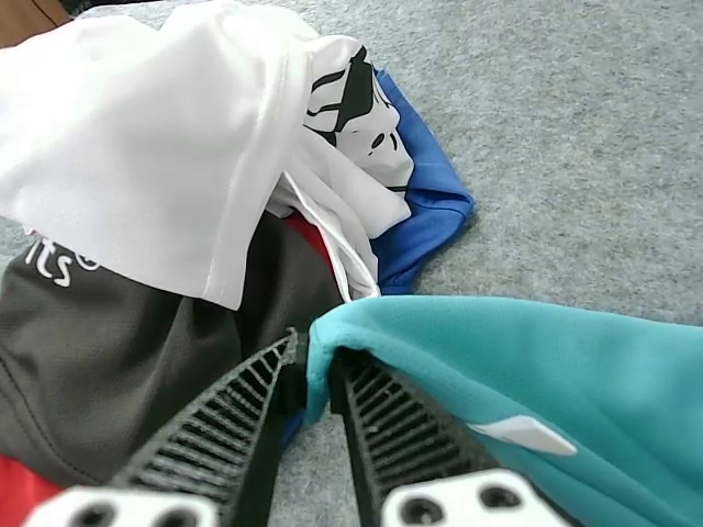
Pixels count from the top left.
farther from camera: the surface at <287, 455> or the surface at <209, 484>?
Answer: I'd go with the surface at <287, 455>.
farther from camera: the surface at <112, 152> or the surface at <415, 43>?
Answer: I'd go with the surface at <415, 43>.
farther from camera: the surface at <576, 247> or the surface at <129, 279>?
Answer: I'd go with the surface at <576, 247>.
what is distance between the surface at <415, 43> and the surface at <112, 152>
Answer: ~248 mm
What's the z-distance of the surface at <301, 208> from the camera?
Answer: 206 mm.
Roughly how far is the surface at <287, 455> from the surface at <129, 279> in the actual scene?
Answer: About 99 mm apart.
